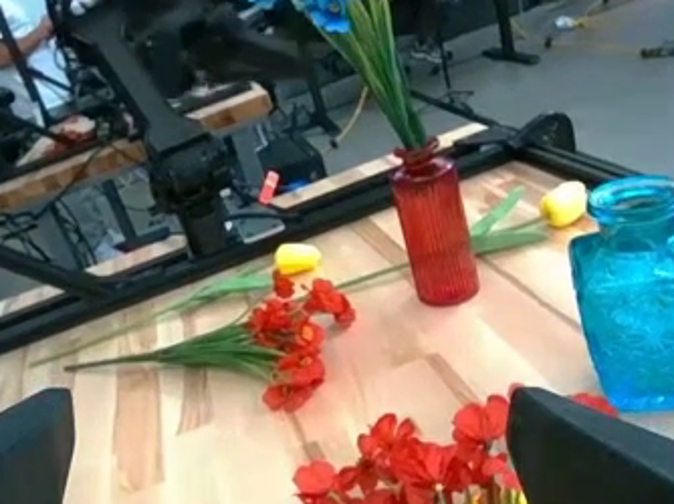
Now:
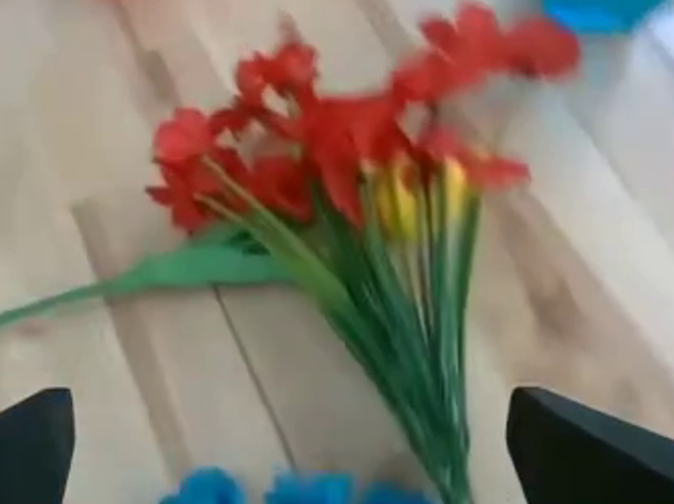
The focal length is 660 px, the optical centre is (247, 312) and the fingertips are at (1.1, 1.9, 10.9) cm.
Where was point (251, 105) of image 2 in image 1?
[367, 461]
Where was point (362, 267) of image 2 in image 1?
out of view
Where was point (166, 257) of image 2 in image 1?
out of view
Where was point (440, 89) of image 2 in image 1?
[488, 432]
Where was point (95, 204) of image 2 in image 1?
out of view
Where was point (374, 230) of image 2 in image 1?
out of view
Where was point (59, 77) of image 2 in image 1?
[248, 460]
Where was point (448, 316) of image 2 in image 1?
out of view
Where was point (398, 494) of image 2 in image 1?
out of view
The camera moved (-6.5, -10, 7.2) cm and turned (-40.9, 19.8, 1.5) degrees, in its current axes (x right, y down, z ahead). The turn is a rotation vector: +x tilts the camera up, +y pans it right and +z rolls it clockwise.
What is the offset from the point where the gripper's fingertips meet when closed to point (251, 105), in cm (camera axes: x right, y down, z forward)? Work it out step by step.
Same point in image 1: (367, 461)
Lens distortion: small
Without the rotation = (367, 461) rotated by (40.9, -19.8, -1.5) degrees = (123, -47)
Shift in y = -47 - 105 = -152 px
Pixels from centre = -47 - 312 = -359 px
Depth = (focal length * move down - pixels from centre * move ahead) / shift = (660 * (-10) - (-359) * 7.2) / (-152) = (-6600 - (-2584.8)) / (-152) = -4015.2 / (-152) = 26.4 cm
Right of the camera = (x - centre x) * depth / focal length = (251 - 247) * 26.4 / 660 = 0.2 cm
Down from the camera = (y - centre y) * depth / focal length = (105 - 312) * 26.4 / 660 = -8.3 cm
Offset = (right, down, depth) - fingertips = (0.2, -8.3, 26.4) - (1.1, 1.9, 10.9) = (-0.9, -10.2, 15.5) cm
Between the fingers? no
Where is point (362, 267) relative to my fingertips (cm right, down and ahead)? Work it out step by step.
Same point in image 1: out of view, so can't triangulate
Estimated depth ~ 24.1 cm
Right of the camera = (x - centre x) * depth / focal length = (362 - 247) * 24.1 / 660 = 4.2 cm
Down from the camera = (y - centre y) * depth / focal length = (267 - 312) * 24.1 / 660 = -1.6 cm
Offset = (right, down, depth) - fingertips = (4.2, -1.6, 24.1) - (1.1, 1.9, 10.9) = (3.1, -3.5, 13.2) cm
Between the fingers? no
